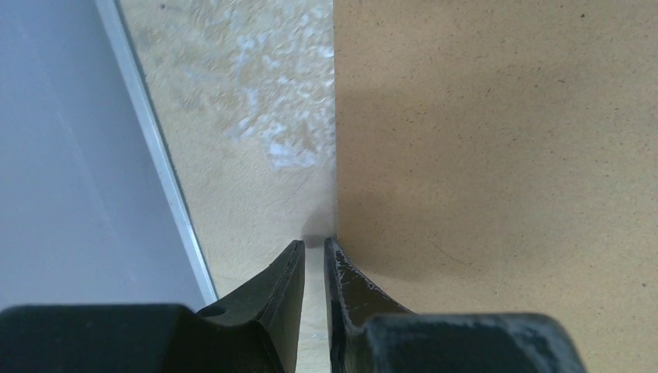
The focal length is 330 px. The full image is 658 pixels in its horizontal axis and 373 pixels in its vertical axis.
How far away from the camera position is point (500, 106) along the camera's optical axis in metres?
0.107

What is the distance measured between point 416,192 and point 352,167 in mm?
26

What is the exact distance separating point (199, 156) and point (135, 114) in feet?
0.113

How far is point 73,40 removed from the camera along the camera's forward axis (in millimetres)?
139

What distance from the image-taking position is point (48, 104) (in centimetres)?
14.7

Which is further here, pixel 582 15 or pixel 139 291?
pixel 139 291

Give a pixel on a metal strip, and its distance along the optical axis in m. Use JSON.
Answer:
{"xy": [163, 179], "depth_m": 0.156}

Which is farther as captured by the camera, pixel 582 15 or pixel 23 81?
pixel 23 81

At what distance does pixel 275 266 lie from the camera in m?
0.107

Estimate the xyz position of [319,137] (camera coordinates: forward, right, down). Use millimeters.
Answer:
(127, -6, -20)

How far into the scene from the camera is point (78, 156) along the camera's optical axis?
0.520ft

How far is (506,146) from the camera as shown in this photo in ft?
0.367

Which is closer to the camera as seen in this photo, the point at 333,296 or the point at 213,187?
the point at 333,296

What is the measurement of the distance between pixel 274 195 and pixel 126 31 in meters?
0.087

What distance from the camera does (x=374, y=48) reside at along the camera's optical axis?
4.26 inches

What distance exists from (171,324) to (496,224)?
0.394ft

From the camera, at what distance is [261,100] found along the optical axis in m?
0.127

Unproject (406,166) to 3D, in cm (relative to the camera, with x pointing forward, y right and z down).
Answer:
(12.3, 2.7, -0.8)
